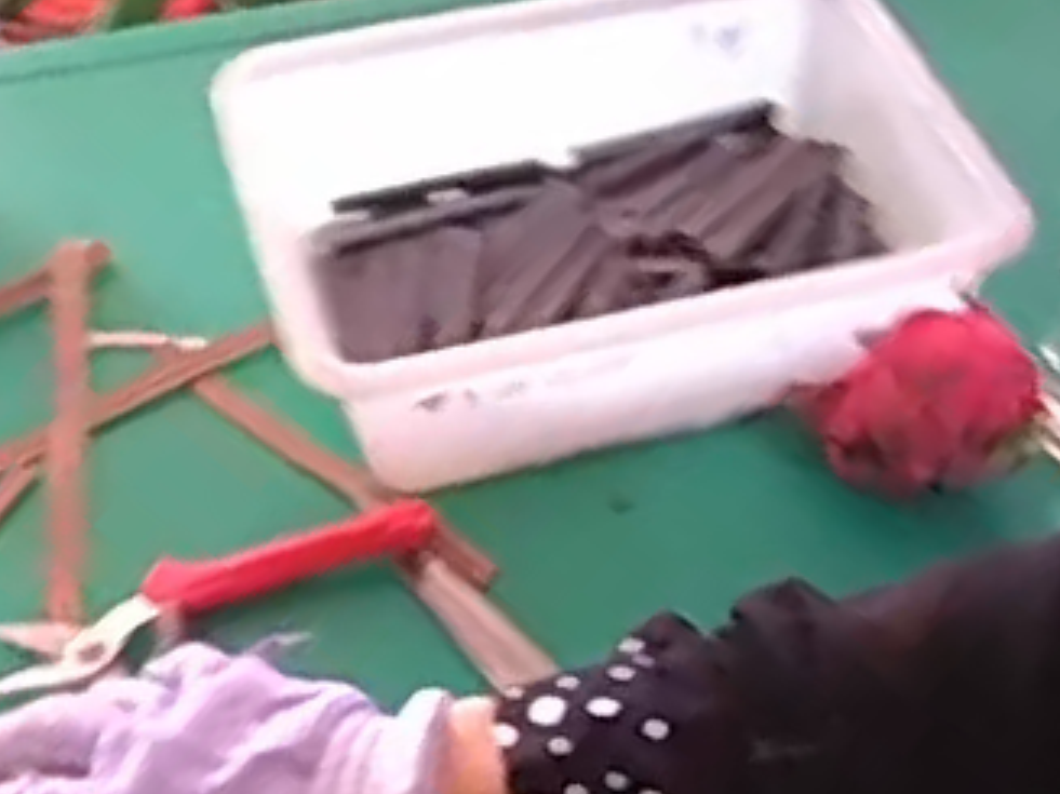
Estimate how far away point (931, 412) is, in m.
0.626
